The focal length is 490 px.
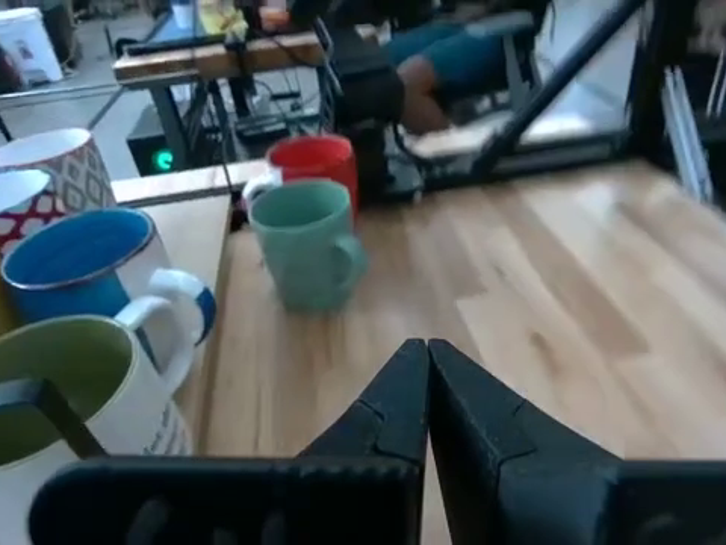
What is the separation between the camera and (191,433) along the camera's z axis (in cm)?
30.6

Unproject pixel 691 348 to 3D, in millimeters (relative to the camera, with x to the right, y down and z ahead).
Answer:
(257, 60, 367)

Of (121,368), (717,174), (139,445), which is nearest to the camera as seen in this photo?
(139,445)

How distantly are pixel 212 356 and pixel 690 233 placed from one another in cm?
48.2

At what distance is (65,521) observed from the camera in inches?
1.41

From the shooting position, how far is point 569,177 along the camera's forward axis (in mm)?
607

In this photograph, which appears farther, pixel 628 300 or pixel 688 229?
pixel 688 229

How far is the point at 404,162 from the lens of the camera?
61.9 cm

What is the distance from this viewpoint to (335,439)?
0.207 feet

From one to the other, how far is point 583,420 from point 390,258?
246mm

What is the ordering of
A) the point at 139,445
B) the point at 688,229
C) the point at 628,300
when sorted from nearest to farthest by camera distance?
the point at 139,445
the point at 628,300
the point at 688,229

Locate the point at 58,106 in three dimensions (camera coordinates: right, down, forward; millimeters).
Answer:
(-2434, -1325, 4018)

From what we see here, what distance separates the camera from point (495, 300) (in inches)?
17.25

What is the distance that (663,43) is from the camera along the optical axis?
537 mm

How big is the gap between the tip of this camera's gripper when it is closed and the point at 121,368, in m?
0.213

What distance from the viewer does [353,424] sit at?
6.7 cm

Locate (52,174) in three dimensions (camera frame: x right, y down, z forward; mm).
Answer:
(-260, -82, 421)

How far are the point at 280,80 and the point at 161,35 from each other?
5.908ft

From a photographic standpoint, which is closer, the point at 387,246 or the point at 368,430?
the point at 368,430

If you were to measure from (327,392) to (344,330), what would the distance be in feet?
0.223

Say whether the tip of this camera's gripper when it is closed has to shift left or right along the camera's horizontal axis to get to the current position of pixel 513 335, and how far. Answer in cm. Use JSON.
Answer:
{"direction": "right", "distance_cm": 11.0}

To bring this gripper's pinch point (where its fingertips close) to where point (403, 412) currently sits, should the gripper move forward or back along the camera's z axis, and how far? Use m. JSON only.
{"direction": "back", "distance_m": 0.038}

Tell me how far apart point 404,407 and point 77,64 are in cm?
591.3

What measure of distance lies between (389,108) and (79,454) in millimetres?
448

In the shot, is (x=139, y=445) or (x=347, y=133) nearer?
(x=139, y=445)

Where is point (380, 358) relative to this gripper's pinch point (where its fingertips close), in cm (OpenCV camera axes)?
(-0.1, 5.0, 29.1)

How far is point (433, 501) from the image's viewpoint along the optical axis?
297 mm
